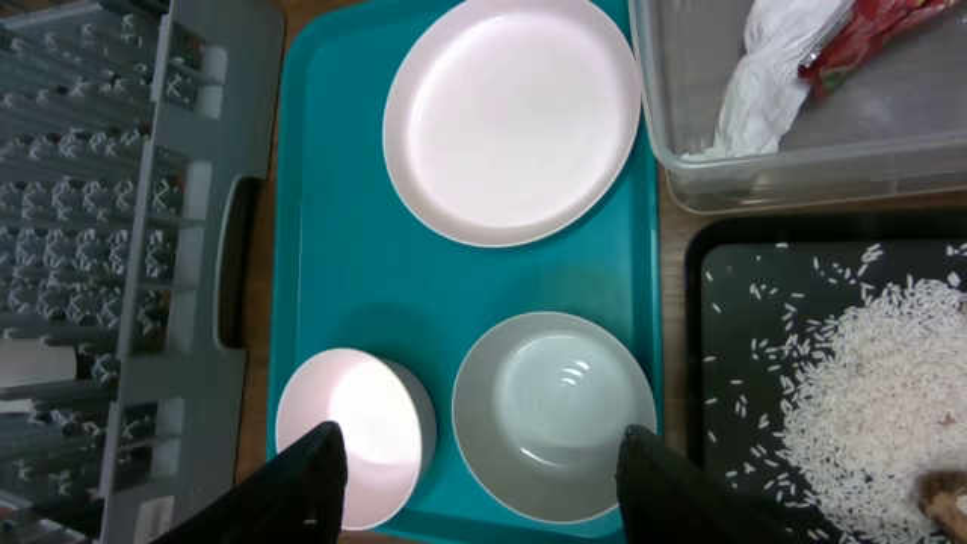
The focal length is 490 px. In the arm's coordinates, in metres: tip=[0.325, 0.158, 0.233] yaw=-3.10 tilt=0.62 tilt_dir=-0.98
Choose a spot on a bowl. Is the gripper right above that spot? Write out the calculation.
Bowl: at (552, 392)
Spot straight below the gripper: (608, 357)
Offset right in the image ≈ -0.037 m
Offset up in the image ≈ -0.024 m
Image right, in the arm's axes = (cos(yaw), sin(yaw)) = (cos(-3.10), sin(-3.10)) = (-0.999, -0.042)
Image up, in the arm's axes = (-sin(yaw), cos(yaw)) = (0.042, -0.999)
Move = offset right · image right + offset up · image up = -0.037 · (-0.999, -0.042) + (-0.024) · (0.042, -0.999) = (0.036, 0.026) m
New position = tip + move = (0.325, 0.158) + (0.036, 0.026) = (0.361, 0.184) m
Length of the move = √(0.036² + 0.026²) = 0.044 m
Lined up (within 0.02 m)? 0.044 ≥ 0.02, so no
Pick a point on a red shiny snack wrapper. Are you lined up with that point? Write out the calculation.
Red shiny snack wrapper: at (854, 40)
Spot straight below the gripper: (608, 357)
Offset right in the image ≈ 0.130 m
Offset up in the image ≈ 0.168 m
Image right, in the arm's axes = (cos(yaw), sin(yaw)) = (cos(-3.10), sin(-3.10)) = (-0.999, -0.042)
Image up, in the arm's axes = (-sin(yaw), cos(yaw)) = (0.042, -0.999)
Move = offset right · image right + offset up · image up = 0.130 · (-0.999, -0.042) + 0.168 · (0.042, -0.999) = (-0.123, -0.173) m
New position = tip + move = (0.325, 0.158) + (-0.123, -0.173) = (0.202, -0.015) m
Length of the move = √((-0.123)² + (-0.173)²) = 0.212 m
Lined up (within 0.02 m)? 0.212 ≥ 0.02, so no
